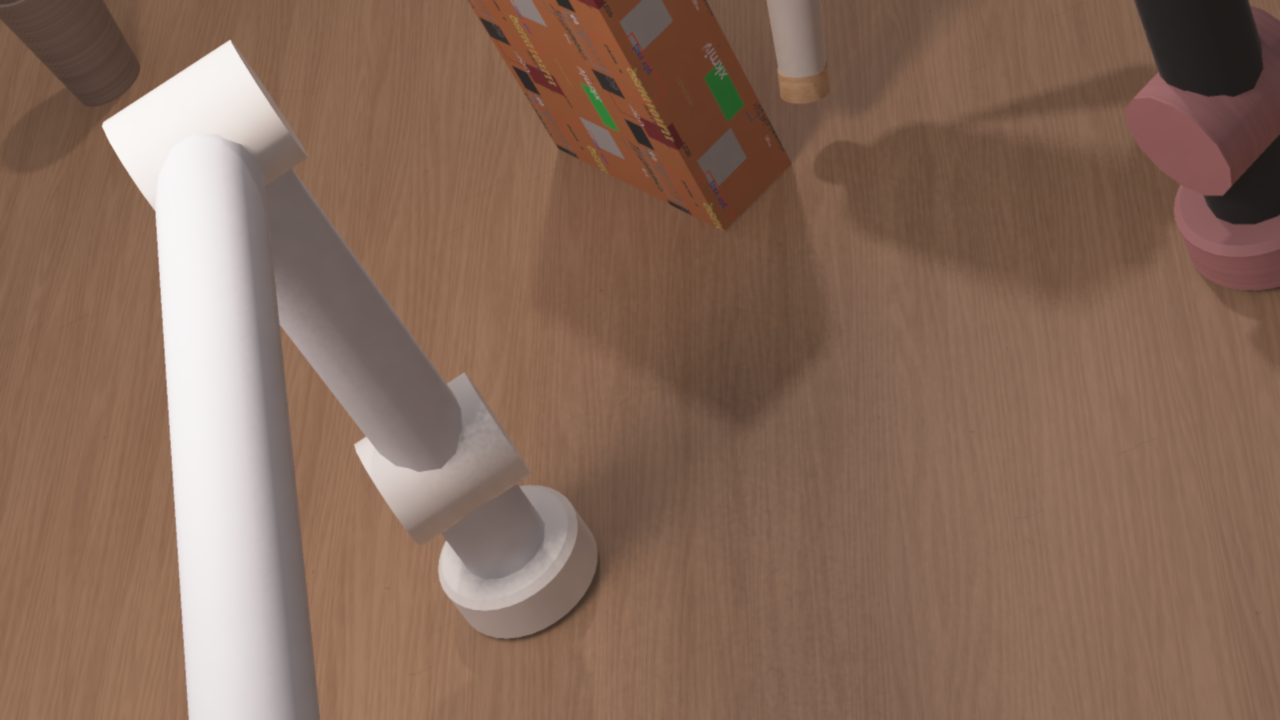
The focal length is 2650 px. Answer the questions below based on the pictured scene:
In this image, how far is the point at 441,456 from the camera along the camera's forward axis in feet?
4.498

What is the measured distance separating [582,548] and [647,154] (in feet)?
0.902

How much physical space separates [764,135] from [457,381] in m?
0.299

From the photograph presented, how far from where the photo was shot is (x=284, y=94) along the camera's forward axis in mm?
1889

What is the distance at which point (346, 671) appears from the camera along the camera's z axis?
1.492 meters

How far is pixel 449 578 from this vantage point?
1456 mm

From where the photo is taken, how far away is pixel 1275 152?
4.451 feet

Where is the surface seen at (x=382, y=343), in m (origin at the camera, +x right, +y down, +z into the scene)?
(-0.128, -0.008, 1.313)

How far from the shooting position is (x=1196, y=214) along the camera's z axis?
140.6 cm

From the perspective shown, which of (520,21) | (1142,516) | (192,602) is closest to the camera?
(192,602)

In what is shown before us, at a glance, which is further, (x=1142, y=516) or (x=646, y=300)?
(x=646, y=300)

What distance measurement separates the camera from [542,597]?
143.2 cm

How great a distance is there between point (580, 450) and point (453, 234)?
0.237 meters

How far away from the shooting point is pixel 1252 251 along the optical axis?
1377mm

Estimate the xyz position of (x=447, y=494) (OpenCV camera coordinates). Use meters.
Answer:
(-0.100, 0.070, 1.380)

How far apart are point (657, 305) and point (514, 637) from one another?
0.792 feet

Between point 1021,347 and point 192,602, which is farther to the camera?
point 1021,347

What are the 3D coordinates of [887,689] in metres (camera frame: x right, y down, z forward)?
(0.124, 0.165, 1.331)

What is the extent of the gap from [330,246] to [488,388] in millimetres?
340

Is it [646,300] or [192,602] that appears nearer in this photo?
[192,602]

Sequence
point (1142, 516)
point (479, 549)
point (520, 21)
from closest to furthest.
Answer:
point (1142, 516)
point (479, 549)
point (520, 21)

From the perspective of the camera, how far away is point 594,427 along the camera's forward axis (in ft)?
5.049

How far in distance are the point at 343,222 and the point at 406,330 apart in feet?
1.438
